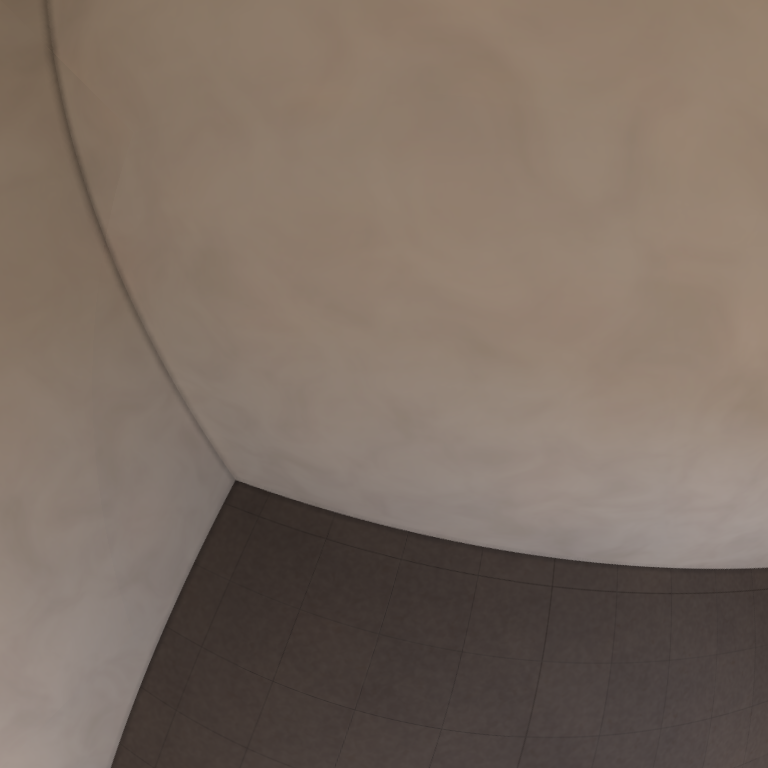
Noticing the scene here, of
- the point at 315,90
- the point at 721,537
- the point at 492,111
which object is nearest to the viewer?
the point at 492,111

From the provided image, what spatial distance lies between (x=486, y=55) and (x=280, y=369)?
1.218 m

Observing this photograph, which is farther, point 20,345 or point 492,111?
point 20,345

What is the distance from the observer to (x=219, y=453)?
7.340 ft

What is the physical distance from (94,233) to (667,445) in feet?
7.656

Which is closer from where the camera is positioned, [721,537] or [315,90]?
[315,90]

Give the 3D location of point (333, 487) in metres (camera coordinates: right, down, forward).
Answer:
(-0.290, 0.595, 2.066)

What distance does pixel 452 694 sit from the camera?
1.553 meters

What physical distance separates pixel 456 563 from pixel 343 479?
3.035ft

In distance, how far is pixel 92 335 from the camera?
1.168m

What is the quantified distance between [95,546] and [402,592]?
1.716m

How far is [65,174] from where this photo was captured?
0.822m

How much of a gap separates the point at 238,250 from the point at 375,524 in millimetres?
1889

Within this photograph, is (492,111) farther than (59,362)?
No

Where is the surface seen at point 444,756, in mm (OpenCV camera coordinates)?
(332, 2045, 1283)

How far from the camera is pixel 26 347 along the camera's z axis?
0.865 metres

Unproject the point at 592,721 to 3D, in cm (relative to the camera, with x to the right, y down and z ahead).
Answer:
(124.3, 201.2, 130.0)

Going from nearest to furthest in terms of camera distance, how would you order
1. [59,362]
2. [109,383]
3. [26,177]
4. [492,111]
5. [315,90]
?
[492,111]
[315,90]
[26,177]
[59,362]
[109,383]

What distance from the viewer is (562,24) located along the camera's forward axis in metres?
0.401

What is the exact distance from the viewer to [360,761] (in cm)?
127.4

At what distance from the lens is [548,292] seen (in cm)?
85.6

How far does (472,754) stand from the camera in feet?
4.191

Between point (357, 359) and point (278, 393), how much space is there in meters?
0.469
